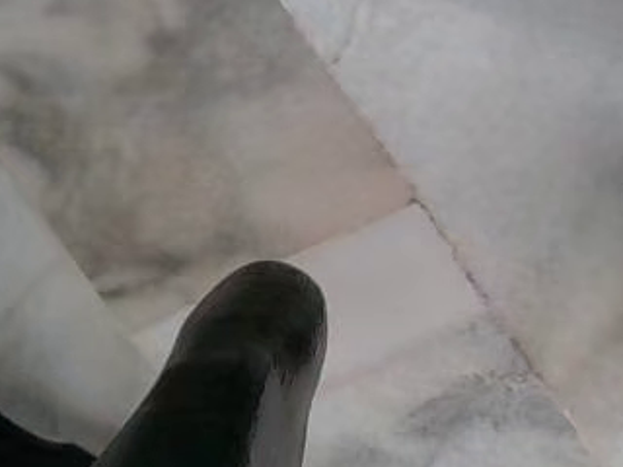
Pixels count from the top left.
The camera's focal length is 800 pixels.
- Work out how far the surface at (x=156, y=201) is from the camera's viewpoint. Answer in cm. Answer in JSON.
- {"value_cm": 69.4}
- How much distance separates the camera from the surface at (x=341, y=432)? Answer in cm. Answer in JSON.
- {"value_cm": 67.3}
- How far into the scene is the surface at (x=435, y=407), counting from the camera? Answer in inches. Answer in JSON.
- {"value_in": 25.3}
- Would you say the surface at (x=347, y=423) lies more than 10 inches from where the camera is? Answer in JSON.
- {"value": true}
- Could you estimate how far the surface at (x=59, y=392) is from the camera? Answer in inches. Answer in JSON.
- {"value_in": 30.1}
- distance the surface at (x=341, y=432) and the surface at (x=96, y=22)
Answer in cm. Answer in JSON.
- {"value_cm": 39.5}
